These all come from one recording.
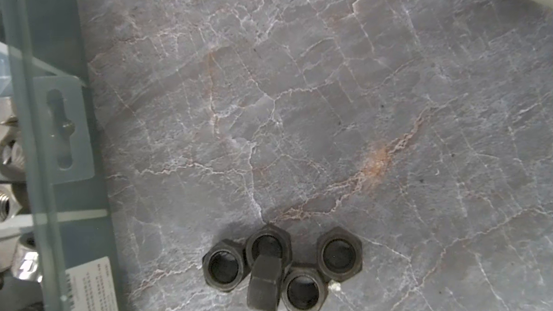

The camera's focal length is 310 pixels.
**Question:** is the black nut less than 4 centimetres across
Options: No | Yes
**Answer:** Yes

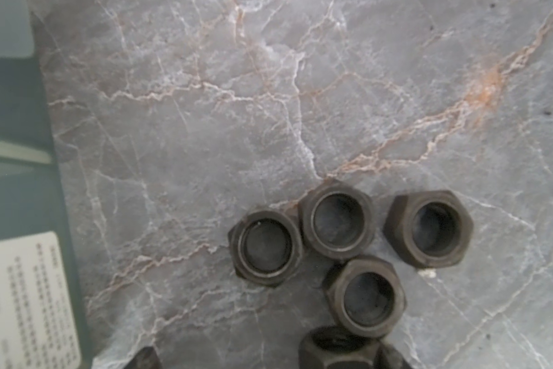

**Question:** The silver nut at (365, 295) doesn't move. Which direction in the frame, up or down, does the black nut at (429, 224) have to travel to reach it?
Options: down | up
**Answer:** down

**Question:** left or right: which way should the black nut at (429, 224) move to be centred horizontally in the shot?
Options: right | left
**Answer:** left

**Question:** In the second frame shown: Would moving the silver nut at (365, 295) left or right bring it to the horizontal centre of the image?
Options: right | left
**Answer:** left

